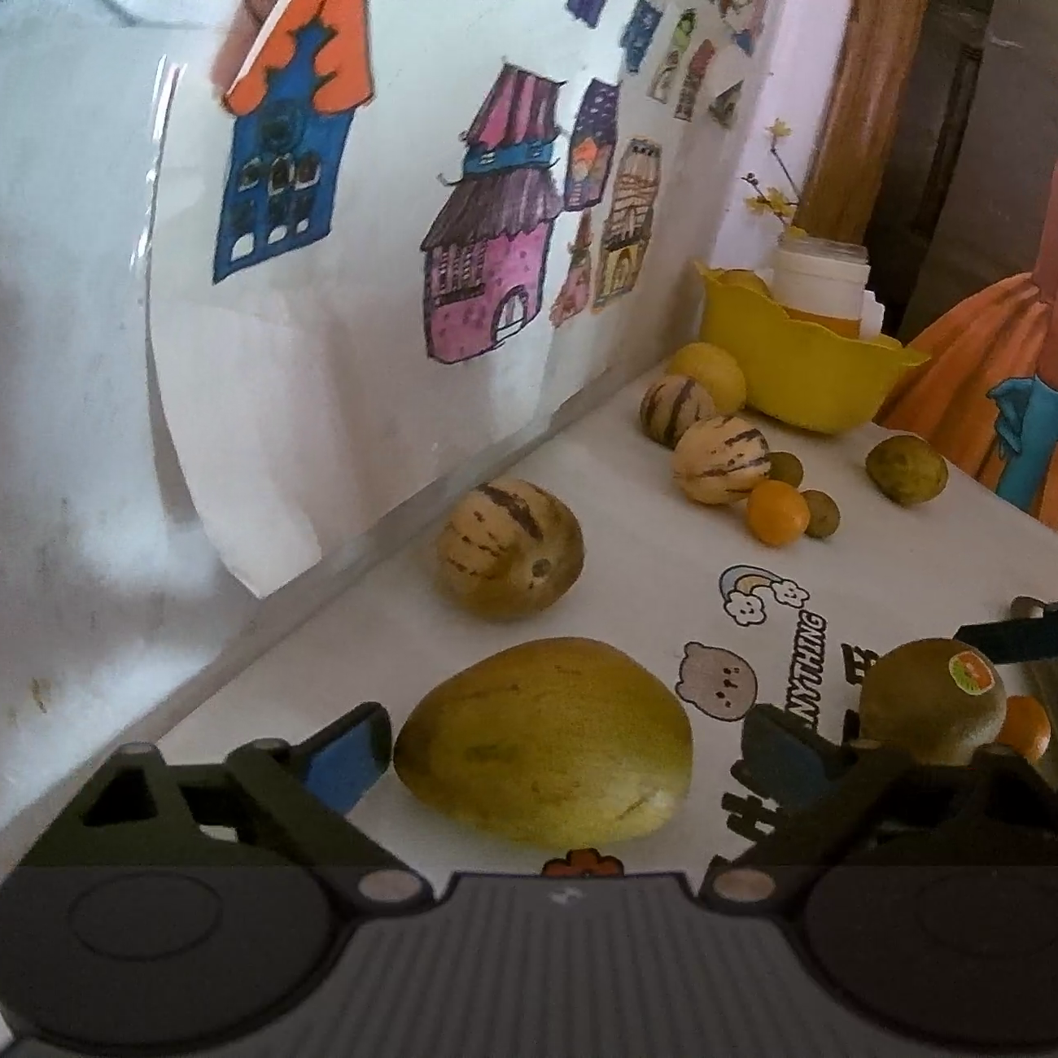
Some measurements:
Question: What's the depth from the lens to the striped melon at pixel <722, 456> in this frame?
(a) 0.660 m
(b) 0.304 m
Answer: b

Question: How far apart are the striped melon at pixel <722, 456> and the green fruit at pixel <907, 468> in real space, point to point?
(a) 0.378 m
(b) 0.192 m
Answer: b

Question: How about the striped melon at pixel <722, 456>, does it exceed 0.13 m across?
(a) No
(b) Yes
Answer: a

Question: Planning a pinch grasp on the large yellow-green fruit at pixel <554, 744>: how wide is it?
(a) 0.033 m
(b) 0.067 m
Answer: b

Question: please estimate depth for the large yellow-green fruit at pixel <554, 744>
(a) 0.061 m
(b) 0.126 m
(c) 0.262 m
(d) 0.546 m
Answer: b

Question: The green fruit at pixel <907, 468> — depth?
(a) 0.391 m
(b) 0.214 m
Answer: a

